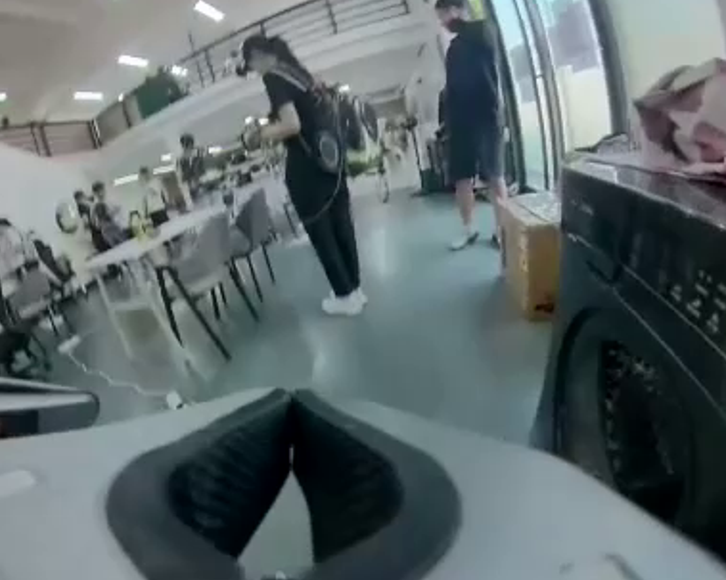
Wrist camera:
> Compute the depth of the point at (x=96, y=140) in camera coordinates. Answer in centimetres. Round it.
Approx. 372 cm
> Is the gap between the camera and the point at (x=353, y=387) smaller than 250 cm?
Yes
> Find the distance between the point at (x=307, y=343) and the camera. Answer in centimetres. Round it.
Approx. 158 cm
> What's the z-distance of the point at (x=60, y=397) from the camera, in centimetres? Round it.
Approx. 12 cm
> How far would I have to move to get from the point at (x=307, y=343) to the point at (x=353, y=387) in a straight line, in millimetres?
Approx. 438 mm
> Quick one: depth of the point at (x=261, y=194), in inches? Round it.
Approx. 77 in
